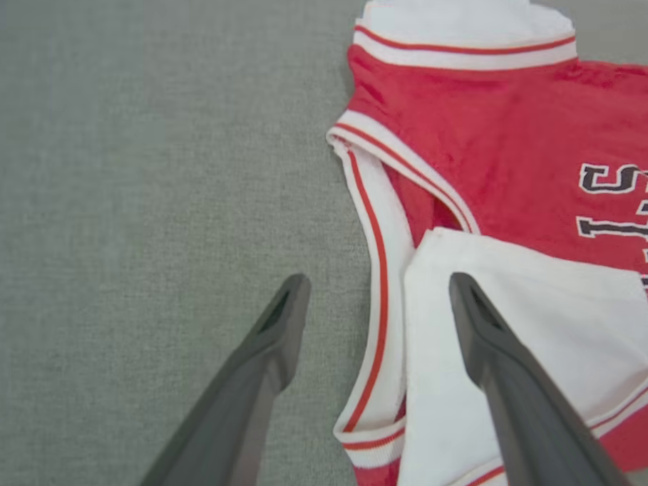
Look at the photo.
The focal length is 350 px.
Am I right that pixel (165, 141) is closer to the camera than pixel (356, 448), or not? Answer: nope
Of the two, pixel (286, 131) and pixel (340, 398), which is closest to the camera? Answer: pixel (340, 398)
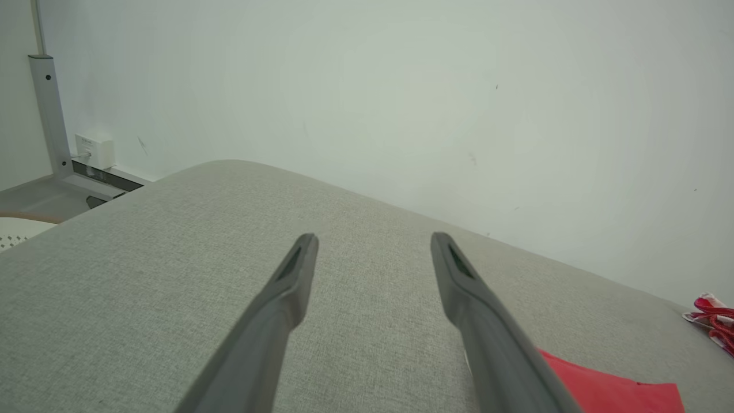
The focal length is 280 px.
Am I right that pixel (445, 26) is closer to the camera than pixel (370, 220), or not? Answer: nope
Of the two, pixel (72, 294) and pixel (248, 149), which is closest to the camera? Answer: pixel (72, 294)
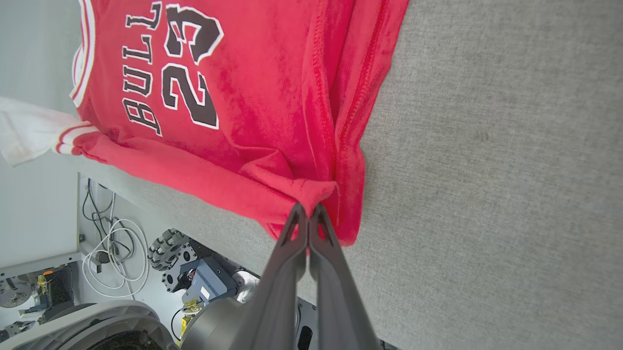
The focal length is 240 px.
Am I right that pixel (140, 109) is closer to the camera than pixel (568, 48), or not? Answer: nope
Of the two, pixel (555, 163) and pixel (141, 40), which is closest to the camera? Answer: pixel (555, 163)
